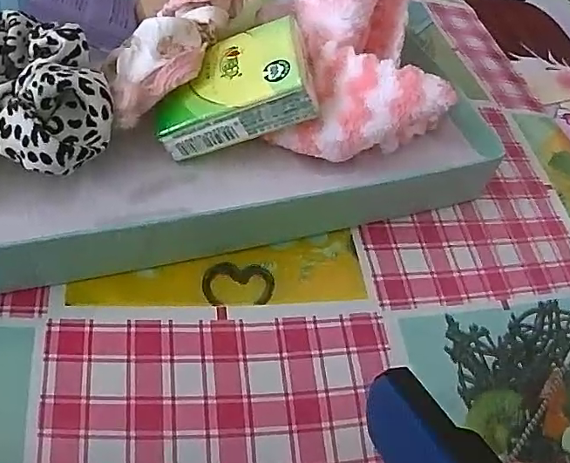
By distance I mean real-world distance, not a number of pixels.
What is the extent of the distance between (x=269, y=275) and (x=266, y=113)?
6.1 centimetres

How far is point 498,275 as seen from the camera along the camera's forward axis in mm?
229

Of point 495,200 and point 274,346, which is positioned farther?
point 495,200

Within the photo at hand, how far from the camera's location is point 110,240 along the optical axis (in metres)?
0.166

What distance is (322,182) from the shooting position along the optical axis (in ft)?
0.765

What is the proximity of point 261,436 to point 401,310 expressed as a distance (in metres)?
0.075

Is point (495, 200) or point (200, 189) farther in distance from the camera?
point (495, 200)

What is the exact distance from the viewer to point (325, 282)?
20.7 cm

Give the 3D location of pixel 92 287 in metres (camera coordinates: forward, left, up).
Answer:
(0.182, 0.068, -0.020)

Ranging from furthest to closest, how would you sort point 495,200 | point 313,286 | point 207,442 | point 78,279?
point 495,200, point 313,286, point 78,279, point 207,442

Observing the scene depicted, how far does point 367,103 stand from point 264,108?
0.128 ft

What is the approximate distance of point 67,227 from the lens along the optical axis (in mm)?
191

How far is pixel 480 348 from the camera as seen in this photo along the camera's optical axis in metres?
0.204

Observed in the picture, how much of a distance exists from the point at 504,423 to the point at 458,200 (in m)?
0.103

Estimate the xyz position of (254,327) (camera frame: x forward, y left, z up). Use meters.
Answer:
(0.189, 0.010, -0.034)

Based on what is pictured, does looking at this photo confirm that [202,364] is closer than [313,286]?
Yes

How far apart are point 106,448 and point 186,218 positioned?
7.8cm

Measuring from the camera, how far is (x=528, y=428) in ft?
0.616

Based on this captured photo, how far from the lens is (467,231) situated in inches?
9.48

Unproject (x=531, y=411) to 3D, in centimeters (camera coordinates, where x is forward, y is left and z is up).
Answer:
(19.2, -10.3, -7.1)

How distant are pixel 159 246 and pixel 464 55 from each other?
0.267m

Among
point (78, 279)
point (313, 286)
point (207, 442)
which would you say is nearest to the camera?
point (207, 442)

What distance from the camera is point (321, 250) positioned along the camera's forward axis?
0.707 ft
